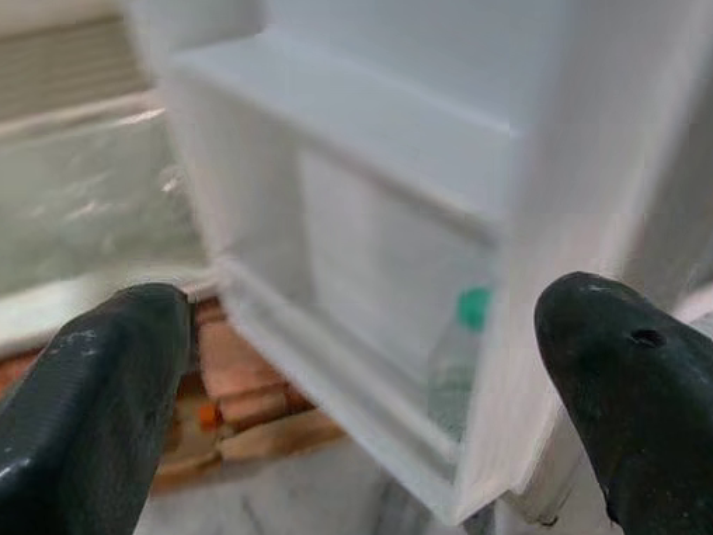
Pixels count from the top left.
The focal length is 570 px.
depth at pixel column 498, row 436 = 14 inches
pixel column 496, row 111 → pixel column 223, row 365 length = 23 inches
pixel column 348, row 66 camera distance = 15 inches
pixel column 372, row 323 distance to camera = 22 inches
